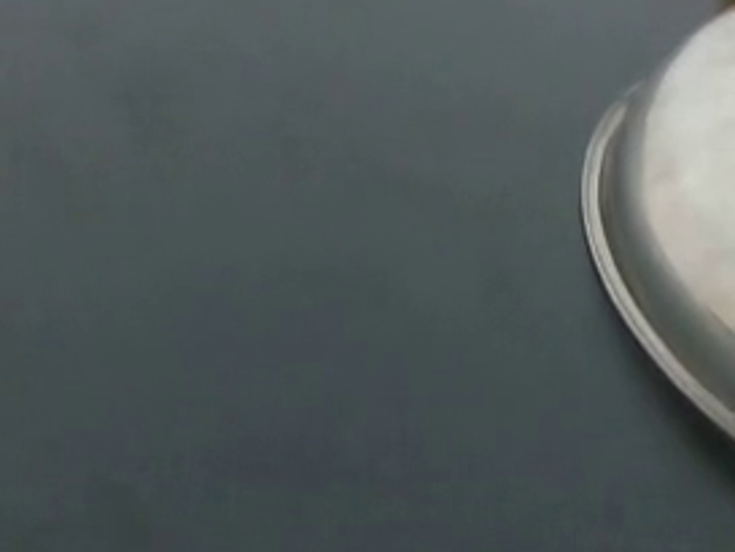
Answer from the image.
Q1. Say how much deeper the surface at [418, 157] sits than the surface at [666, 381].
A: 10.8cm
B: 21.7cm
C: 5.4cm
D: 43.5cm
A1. C

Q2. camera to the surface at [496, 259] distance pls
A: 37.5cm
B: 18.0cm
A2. A

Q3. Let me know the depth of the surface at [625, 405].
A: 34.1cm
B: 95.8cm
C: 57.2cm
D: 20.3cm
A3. A

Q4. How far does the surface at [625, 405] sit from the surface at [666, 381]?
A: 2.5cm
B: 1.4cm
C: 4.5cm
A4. B

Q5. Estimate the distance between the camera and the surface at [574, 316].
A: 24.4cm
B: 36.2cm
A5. B

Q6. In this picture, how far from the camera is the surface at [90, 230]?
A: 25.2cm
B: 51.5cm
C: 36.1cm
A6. C

